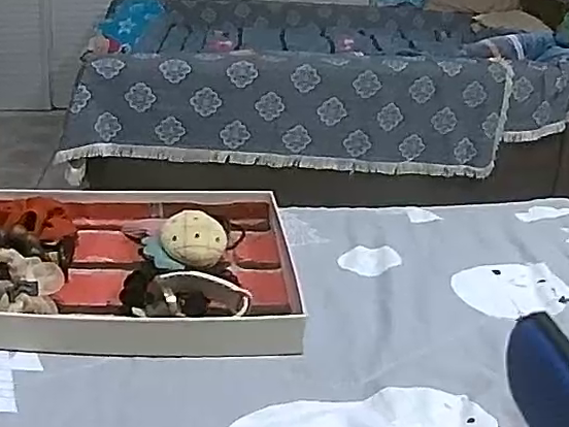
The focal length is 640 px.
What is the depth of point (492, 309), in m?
0.49
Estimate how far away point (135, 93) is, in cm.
173.6
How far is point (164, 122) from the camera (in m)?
1.76
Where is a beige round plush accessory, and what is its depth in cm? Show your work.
Location: (192, 234)
Opposite edges: (165, 221), (222, 255)
Apparent size = √((222 - 165)² + (255 - 221)²) = 66 px
Real size ≈ 6.1 cm
Depth = focal length × real size / apparent size = 640 × 6.1 / 66 = 59.2 cm
